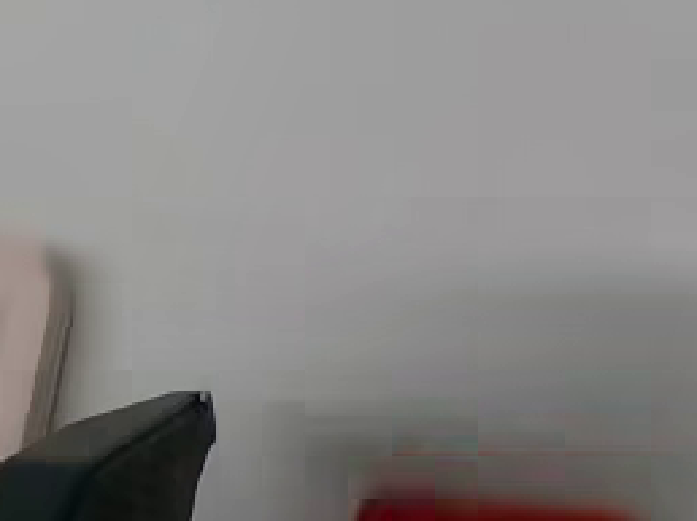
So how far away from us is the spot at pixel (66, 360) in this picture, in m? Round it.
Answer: The spot at pixel (66, 360) sits about 0.13 meters away.
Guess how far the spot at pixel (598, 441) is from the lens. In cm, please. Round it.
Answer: The camera is 12 centimeters from the spot at pixel (598, 441).
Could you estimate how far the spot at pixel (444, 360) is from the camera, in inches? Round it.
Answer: About 5 inches from the camera.
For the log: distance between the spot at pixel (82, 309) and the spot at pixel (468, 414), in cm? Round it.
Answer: About 5 centimeters apart.
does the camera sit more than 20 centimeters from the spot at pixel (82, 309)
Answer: No.
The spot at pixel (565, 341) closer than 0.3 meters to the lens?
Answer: Yes.
